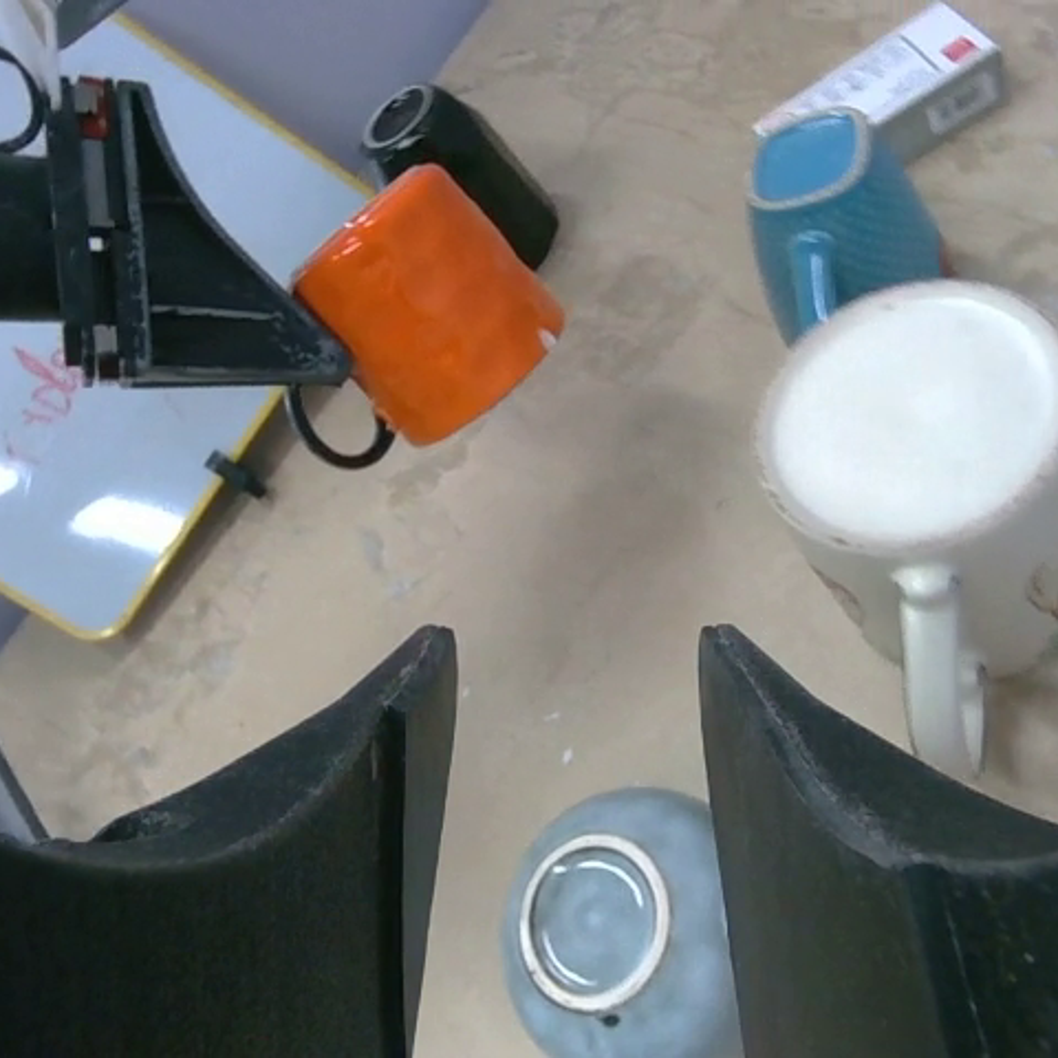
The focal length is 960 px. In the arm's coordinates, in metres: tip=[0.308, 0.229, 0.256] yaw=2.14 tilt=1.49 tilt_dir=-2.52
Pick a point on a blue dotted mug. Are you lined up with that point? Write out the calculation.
Blue dotted mug: at (845, 232)
Where the gripper would land, going straight down: (936, 924)
Error right in the image ≈ 0.032 m (measured parallel to the ground, though from here the point appears left of the landing spot)
Error up in the image ≈ 0.234 m
Image right, in the arm's axes = (cos(yaw), sin(yaw)) = (cos(2.14), sin(2.14)) = (-0.539, 0.842)
Image up, in the arm's axes = (-sin(yaw), cos(yaw)) = (-0.842, -0.539)
Move = error right × image right + error up × image up = 0.032 × (-0.539, 0.842) + 0.234 × (-0.842, -0.539) = (-0.214, -0.099) m
New position = tip + move = (0.308, 0.229) + (-0.214, -0.099) = (0.094, 0.130) m
Length of the move = √((-0.214)² + (-0.099)²) = 0.236 m
Lined up (within 0.02 m)? 0.236 ≥ 0.02, so no
